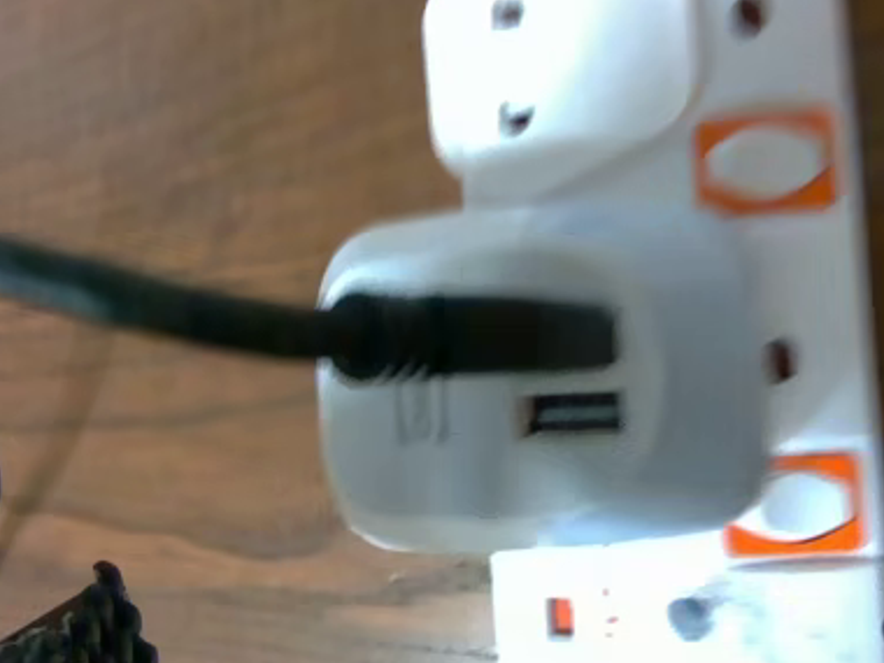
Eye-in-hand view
how far till the fingertips are even with the white adapter at pixel 487,461
(Unit: mm) Format: JSON -> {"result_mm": 13}
Horizontal and vertical move so the jaws point at the white adapter at pixel 487,461 in mm? Format: JSON Use signs: + is right and up. -> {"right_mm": -1, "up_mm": 16}
